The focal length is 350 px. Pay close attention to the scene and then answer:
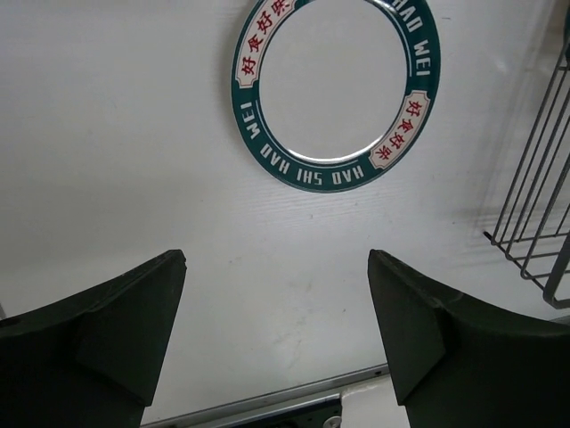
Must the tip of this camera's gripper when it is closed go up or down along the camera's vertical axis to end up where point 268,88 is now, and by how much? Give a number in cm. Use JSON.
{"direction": "up", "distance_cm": 11.8}

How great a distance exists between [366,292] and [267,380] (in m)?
0.165

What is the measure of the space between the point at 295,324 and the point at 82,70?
316 millimetres

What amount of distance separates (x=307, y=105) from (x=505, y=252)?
325 millimetres

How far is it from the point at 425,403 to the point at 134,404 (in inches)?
3.23

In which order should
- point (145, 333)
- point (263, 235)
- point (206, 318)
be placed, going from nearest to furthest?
point (145, 333) < point (263, 235) < point (206, 318)

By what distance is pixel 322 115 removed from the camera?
29.4 centimetres

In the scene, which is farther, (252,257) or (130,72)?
(252,257)

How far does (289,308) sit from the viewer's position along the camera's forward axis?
0.388m

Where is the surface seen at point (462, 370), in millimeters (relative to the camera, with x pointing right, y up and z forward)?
(35, -30, 69)

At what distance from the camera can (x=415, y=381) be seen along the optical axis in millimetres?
94

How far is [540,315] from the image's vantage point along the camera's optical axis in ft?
1.809

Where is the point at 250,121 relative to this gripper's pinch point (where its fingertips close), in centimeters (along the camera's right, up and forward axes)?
(-2.3, 9.2, 12.3)

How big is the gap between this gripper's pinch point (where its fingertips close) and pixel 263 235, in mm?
188

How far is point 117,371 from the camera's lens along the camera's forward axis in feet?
0.301

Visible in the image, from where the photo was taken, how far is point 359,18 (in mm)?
266

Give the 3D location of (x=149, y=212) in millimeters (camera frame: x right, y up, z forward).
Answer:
(-117, 5, 294)

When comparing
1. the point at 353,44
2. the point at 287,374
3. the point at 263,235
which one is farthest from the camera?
the point at 287,374

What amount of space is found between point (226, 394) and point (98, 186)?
0.293 meters

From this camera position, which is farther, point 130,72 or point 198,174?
point 198,174

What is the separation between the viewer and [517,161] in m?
0.388

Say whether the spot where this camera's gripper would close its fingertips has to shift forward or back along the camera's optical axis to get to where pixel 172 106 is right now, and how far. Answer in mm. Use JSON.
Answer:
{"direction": "forward", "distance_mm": 113}

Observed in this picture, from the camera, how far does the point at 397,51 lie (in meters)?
0.286

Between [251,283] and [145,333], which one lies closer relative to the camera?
[145,333]

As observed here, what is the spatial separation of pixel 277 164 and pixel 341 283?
0.170 meters

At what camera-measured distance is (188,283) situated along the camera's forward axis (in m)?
0.337

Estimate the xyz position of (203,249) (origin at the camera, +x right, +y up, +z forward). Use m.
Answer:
(-0.078, -0.028, 0.325)
